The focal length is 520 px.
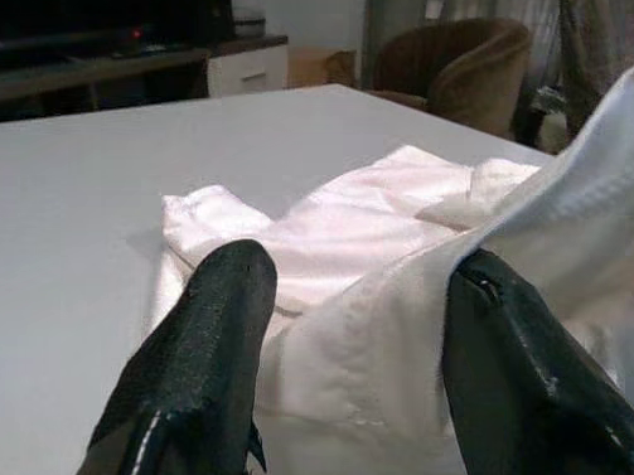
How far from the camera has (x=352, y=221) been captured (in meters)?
0.309

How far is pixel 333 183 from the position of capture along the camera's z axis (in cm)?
39.3

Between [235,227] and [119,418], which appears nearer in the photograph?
[119,418]

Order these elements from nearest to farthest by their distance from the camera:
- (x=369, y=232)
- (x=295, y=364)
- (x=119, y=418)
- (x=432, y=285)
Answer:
(x=119, y=418)
(x=432, y=285)
(x=295, y=364)
(x=369, y=232)

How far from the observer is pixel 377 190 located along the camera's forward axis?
15.32 inches

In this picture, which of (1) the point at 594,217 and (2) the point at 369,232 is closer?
(1) the point at 594,217

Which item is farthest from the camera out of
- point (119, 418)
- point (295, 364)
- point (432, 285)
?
point (295, 364)

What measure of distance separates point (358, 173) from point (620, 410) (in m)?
0.355

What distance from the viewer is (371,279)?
0.335 feet

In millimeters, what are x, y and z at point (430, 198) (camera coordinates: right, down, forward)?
(85, -29, 387)

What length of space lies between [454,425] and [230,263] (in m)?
0.044

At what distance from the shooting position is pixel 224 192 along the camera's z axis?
36.1 centimetres

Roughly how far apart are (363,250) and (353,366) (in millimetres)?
179

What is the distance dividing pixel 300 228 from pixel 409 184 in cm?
12.9

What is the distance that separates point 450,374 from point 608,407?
0.025 metres

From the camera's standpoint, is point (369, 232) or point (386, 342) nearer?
point (386, 342)

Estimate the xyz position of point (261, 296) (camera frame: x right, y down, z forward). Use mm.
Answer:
(-9, 10, 87)

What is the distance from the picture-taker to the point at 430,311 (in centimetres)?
8.7

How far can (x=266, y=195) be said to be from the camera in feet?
1.388

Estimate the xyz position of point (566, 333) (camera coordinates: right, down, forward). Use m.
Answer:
(0.034, 0.013, 0.071)

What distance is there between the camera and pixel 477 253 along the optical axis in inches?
3.34

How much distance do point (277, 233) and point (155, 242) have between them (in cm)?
10.0

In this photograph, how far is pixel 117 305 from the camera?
288 millimetres
